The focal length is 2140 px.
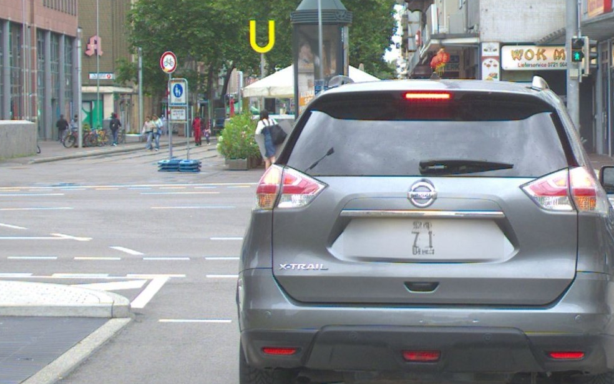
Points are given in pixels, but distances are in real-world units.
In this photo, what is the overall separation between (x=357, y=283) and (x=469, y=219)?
56 centimetres

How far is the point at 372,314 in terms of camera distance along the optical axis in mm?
9148

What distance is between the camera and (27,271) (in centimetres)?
1990

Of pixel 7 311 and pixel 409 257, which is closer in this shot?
pixel 409 257

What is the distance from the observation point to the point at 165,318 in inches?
630

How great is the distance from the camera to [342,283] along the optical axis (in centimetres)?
914

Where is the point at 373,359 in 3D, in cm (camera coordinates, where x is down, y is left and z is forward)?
(71, -28, 913)

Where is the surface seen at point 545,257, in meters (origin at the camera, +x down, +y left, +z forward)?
(0.28, -1.02, 9.12)

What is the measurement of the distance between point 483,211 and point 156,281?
33.2ft

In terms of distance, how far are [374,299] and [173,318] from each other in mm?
7000

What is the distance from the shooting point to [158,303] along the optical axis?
1709 centimetres

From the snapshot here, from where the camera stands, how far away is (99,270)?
20.2 meters

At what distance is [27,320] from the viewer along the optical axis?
618 inches

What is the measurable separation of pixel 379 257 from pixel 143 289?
932 centimetres

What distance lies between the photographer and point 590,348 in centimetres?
911

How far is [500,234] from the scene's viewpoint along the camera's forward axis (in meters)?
9.16

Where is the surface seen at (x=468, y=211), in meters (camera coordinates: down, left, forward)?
(0.08, -0.69, 9.07)

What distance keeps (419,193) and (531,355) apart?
0.85 meters

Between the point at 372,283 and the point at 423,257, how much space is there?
0.25m
